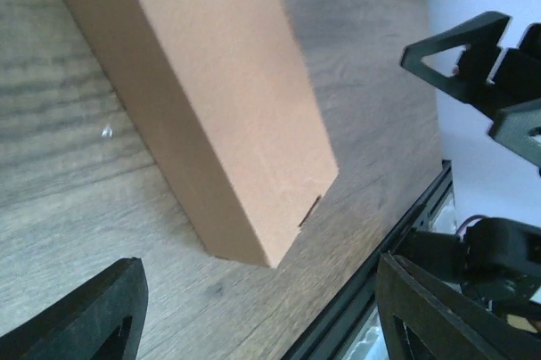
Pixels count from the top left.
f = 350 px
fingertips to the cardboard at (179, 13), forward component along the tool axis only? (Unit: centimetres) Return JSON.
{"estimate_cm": 8.4}
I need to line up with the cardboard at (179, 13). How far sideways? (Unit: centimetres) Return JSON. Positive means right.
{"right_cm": -3.4}
